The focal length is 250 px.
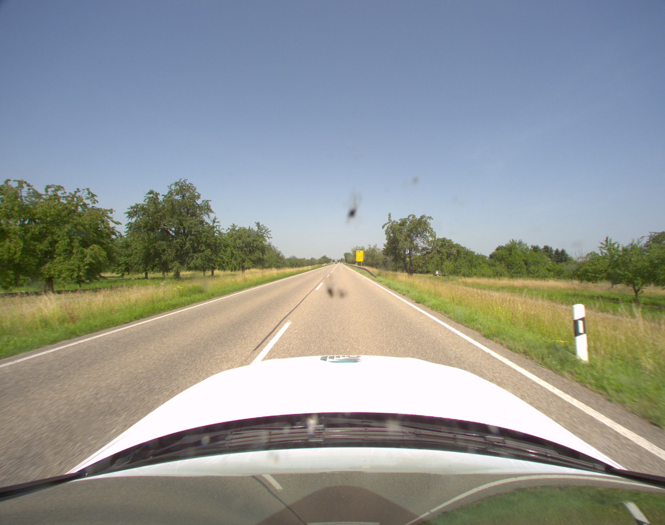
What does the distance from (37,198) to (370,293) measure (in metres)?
21.0

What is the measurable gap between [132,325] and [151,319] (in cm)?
59

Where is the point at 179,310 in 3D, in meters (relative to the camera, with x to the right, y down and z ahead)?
(-5.08, 1.56, 8.00)

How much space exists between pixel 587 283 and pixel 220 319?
44.3m

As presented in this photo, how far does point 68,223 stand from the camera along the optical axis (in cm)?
1635

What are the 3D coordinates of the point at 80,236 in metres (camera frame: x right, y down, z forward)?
(-16.85, -1.57, 16.33)

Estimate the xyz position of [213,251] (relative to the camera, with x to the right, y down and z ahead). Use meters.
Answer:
(-15.89, -1.19, 31.96)

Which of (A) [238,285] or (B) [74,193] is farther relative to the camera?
(B) [74,193]

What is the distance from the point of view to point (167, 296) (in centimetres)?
1144

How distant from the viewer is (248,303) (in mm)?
9293

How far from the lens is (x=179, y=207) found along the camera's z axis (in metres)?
27.3

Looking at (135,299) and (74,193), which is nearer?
(135,299)

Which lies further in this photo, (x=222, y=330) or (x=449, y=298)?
(x=449, y=298)

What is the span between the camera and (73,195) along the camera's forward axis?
1731cm

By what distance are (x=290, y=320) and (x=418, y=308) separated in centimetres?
414

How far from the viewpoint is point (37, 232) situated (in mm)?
15348

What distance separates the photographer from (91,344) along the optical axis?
183 inches

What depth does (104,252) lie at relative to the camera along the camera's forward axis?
17.8 m

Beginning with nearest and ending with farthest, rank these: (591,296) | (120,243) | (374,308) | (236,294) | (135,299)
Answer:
(374,308), (135,299), (236,294), (591,296), (120,243)

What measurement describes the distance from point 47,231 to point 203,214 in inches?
646

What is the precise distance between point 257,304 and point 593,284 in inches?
1512

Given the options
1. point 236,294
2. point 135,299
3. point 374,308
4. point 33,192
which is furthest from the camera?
point 33,192

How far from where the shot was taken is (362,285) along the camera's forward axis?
53.7ft
